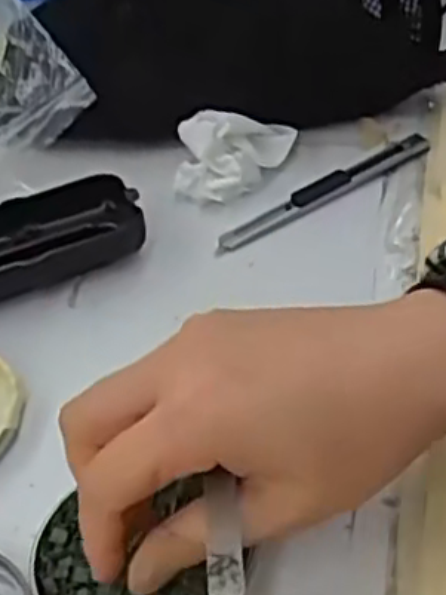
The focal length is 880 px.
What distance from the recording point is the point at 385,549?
11.95 inches

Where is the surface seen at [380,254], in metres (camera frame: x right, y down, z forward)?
(0.076, -0.021, 0.427)

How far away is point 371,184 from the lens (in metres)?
0.46

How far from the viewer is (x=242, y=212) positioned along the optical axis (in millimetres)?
462

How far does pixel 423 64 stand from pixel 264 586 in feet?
1.03

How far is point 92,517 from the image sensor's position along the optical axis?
0.27 metres

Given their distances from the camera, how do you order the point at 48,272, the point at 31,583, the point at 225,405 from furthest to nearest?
the point at 48,272 > the point at 31,583 > the point at 225,405

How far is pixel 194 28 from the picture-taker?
0.49 meters

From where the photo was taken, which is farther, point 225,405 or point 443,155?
point 443,155

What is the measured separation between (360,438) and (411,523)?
0.234ft

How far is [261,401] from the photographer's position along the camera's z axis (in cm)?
25.0

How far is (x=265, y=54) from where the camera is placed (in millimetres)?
486

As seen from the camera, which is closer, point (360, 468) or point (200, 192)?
point (360, 468)

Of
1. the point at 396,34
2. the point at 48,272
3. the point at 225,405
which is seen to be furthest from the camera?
the point at 396,34

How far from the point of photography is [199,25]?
489 millimetres

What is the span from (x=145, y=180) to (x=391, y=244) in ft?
0.47

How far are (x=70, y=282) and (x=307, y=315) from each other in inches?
7.03

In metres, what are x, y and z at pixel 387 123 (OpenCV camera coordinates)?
(0.094, -0.098, 0.509)

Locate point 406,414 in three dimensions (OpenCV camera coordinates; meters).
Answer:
(0.054, 0.035, 0.256)

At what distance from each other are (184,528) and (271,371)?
6.3 cm

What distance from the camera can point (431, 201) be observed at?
445 millimetres

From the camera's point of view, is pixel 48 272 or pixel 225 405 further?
pixel 48 272
